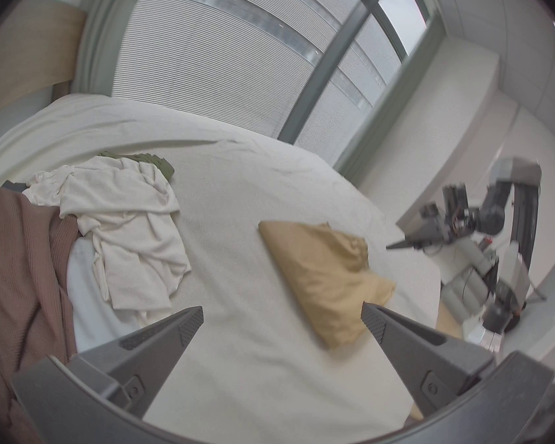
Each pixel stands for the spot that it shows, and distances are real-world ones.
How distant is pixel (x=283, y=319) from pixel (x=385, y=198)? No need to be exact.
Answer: about 203 centimetres
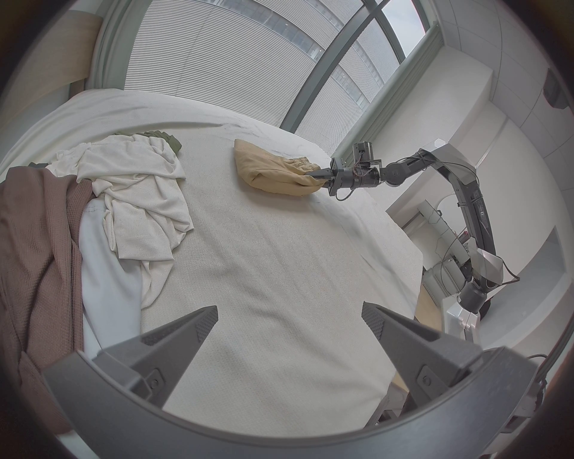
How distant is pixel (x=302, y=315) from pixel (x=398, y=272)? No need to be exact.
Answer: about 44 centimetres
